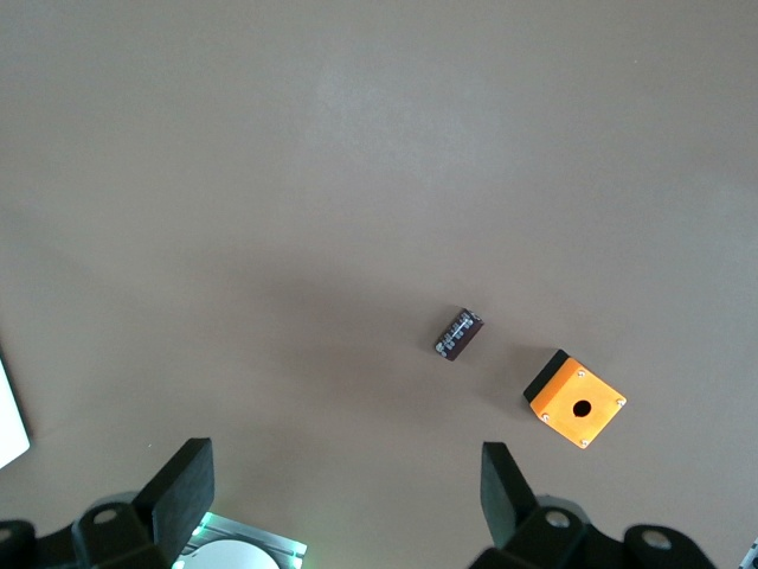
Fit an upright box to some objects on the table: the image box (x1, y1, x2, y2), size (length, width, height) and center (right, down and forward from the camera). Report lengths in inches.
orange and black box: [523, 350, 627, 448]; [3.1, 3.1, 2.6]; [9.2, 5.3, 22.0] in

